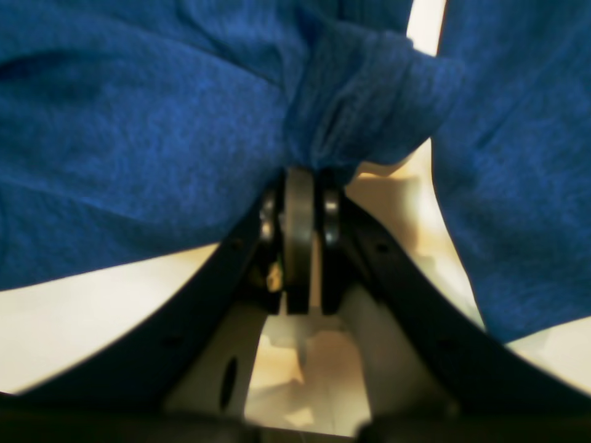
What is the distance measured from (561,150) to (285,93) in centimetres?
10.5

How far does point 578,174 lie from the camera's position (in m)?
0.123

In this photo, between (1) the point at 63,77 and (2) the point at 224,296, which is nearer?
(2) the point at 224,296

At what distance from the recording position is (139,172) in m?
0.133

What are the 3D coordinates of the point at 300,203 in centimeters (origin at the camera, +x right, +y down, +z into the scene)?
(0.1, -0.5, 9.3)

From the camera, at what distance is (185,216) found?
0.137 m

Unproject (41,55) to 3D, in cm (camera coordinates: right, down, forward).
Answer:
(-9.2, -6.0, 12.5)

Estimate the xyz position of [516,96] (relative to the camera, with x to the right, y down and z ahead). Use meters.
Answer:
(0.080, -0.045, 0.118)

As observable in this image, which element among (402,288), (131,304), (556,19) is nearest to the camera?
(402,288)

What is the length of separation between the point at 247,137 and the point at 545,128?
11.0 centimetres

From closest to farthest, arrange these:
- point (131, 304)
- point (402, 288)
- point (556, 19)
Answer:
point (402, 288), point (556, 19), point (131, 304)

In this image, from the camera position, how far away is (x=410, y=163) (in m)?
0.135

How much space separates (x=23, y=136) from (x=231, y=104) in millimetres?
85

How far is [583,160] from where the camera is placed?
12.2cm

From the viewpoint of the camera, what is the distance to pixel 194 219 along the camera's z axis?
0.137 m

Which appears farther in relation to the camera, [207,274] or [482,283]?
[482,283]

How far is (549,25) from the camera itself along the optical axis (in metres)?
0.110

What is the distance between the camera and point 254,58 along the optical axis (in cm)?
11.7

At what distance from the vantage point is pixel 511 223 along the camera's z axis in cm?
13.1

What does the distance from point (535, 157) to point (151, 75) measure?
0.145 m

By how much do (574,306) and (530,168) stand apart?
6.3 cm

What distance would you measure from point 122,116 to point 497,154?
0.467 feet
